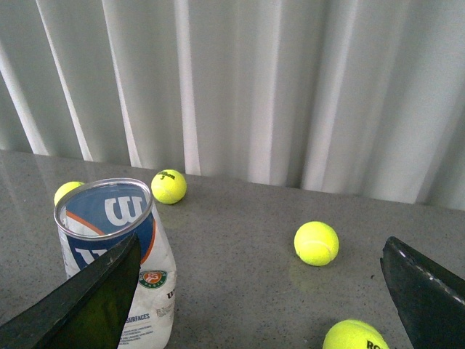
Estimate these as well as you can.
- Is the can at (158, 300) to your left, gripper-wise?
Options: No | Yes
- Yes
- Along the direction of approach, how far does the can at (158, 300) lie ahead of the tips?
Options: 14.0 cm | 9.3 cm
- 9.3 cm
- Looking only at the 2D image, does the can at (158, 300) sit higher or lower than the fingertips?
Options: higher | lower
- lower
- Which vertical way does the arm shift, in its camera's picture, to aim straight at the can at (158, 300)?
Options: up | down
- down
